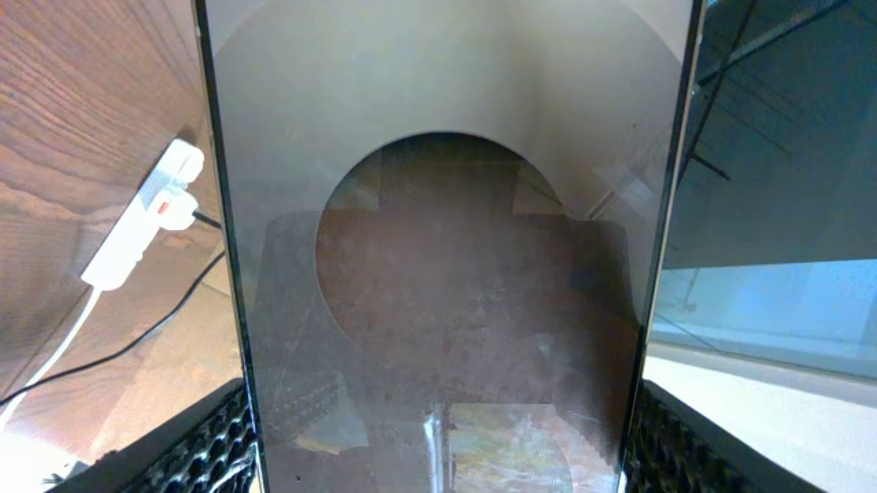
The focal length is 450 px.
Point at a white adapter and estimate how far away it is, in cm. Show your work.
Pixel: (162, 206)
Edge pixels: (109, 289), (200, 152)
Size in pixels = √((200 - 109)² + (289 - 152)²) = 164 px
Physical size ≈ 21.0 cm
Depth = focal length · physical size / size in pixels = 450 · 21.0 / 164 = 57.6 cm
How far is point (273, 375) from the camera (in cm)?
8.8
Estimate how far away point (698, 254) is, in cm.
203.3
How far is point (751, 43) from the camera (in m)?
1.842
